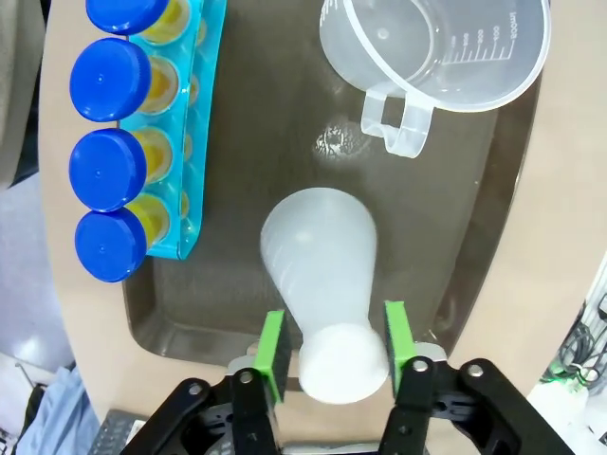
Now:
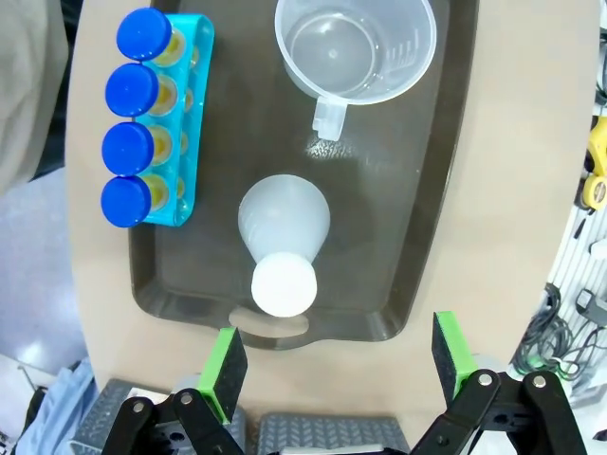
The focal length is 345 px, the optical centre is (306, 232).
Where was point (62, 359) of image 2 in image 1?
[59, 356]
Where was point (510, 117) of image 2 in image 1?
[571, 120]
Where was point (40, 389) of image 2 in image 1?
[38, 386]
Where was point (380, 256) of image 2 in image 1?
[427, 280]
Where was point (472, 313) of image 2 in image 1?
[513, 333]
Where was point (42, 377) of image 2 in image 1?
[40, 374]
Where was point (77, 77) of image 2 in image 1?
[50, 63]
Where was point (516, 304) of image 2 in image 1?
[556, 321]
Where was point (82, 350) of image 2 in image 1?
hidden
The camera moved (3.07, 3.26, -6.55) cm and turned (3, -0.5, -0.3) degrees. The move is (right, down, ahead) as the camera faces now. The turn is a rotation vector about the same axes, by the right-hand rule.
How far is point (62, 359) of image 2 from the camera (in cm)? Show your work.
Match in image 1: (59, 356)
Lens distortion: too large to triangulate
Depth ~ 151.4 cm
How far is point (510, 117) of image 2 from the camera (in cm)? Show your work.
Match in image 1: (571, 120)
Lens distortion: too large to triangulate
Depth ~ 30.6 cm
